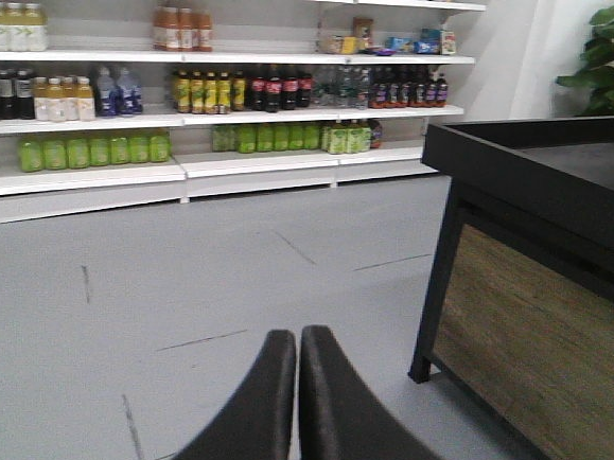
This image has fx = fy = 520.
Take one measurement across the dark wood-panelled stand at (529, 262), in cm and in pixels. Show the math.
Real size: about 80.2 cm
Opposite edges: (529, 121), (529, 440)
Size in the image = 440 - 121 = 319 px
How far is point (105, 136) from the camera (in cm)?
261.5
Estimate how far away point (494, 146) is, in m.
1.11
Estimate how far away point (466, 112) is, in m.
3.51
